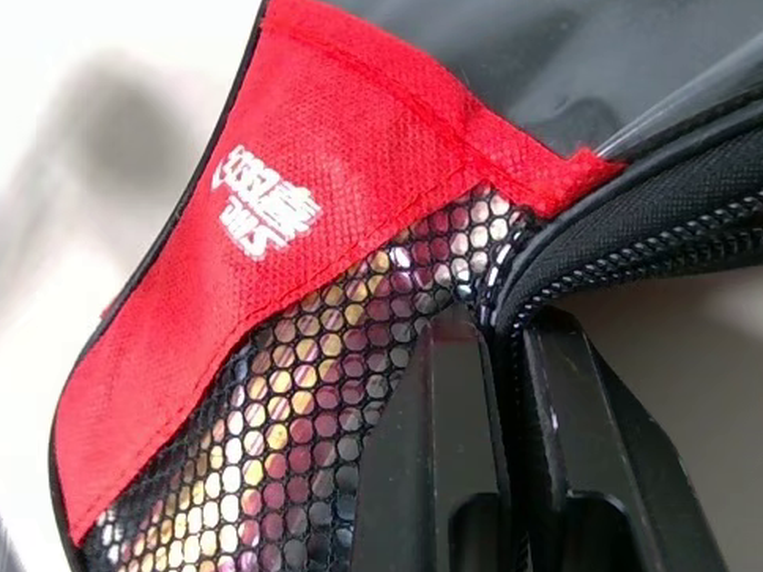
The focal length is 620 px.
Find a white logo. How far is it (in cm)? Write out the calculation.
Location: (270, 210)
Opposite edges: (233, 241), (278, 174)
Span in the image = sqrt((278 - 233)**2 + (241 - 174)**2) = 81 px
True span ~ 1.5 cm
Depth = focal length * true span / span in the image = 620 * 1.5 / 81 = 11.5 cm
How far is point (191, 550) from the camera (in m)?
0.107
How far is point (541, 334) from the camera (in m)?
0.081
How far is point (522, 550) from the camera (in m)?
0.072
